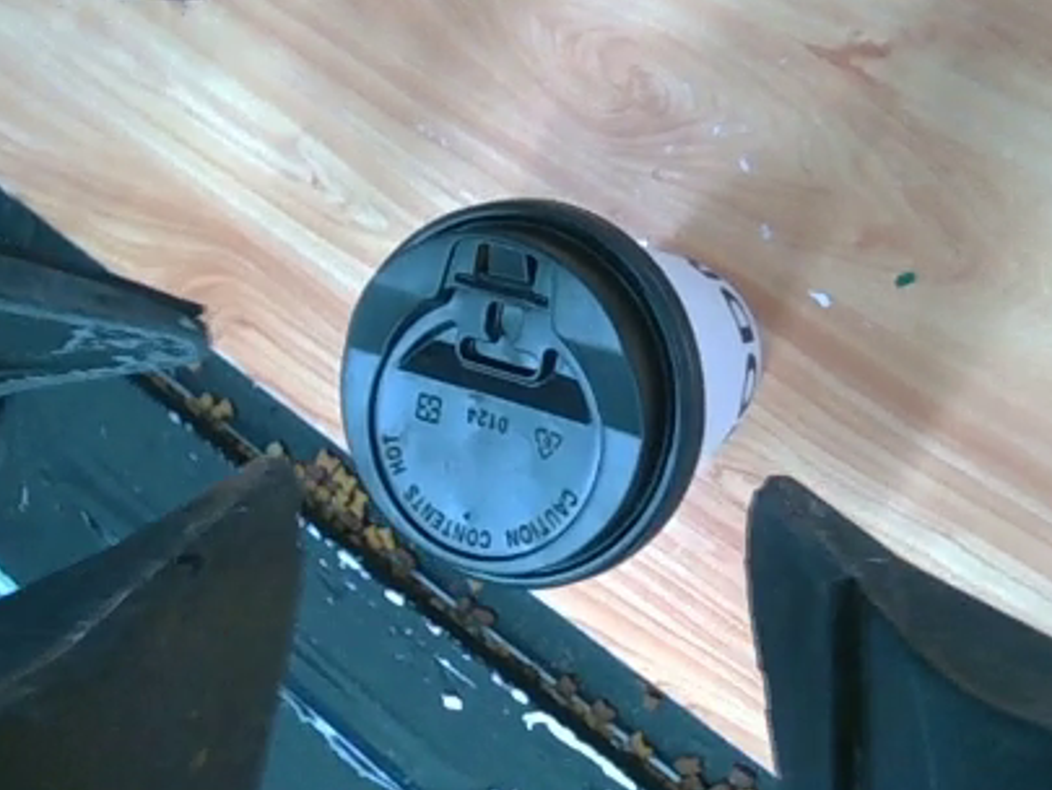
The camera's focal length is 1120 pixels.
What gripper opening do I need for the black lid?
That'd be about 8.4 centimetres.

